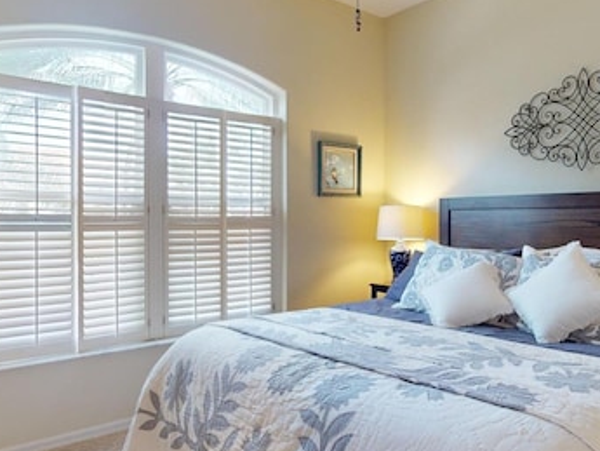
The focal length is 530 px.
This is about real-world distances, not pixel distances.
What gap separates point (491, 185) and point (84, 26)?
274cm

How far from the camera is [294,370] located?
1.84 meters

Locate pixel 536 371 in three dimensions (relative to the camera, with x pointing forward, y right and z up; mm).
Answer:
(1629, 762, -470)

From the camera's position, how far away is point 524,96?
341cm

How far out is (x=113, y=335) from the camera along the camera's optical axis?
3.30 meters

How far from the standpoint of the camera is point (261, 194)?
152 inches

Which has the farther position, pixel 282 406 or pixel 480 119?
pixel 480 119

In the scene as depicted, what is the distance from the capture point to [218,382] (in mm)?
2069

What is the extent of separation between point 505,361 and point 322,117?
2734 millimetres

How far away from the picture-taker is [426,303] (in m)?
2.60

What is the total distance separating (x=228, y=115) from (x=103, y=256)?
47.8 inches

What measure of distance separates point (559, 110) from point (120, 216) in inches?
110

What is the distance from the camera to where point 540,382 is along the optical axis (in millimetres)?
1523

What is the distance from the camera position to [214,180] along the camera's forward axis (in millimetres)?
3619

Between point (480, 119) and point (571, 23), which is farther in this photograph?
point (480, 119)

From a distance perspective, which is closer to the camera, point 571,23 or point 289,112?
point 571,23

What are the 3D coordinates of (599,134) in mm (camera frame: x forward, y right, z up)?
(2992, 1803, 545)

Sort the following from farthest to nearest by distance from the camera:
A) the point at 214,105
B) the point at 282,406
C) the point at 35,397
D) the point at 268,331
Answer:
the point at 214,105
the point at 35,397
the point at 268,331
the point at 282,406

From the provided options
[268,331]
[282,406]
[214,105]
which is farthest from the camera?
[214,105]

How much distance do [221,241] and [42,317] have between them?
112cm

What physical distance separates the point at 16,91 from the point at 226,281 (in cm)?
164

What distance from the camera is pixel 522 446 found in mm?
1179

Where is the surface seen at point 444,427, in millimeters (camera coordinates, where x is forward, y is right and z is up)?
(1312, 368, -511)
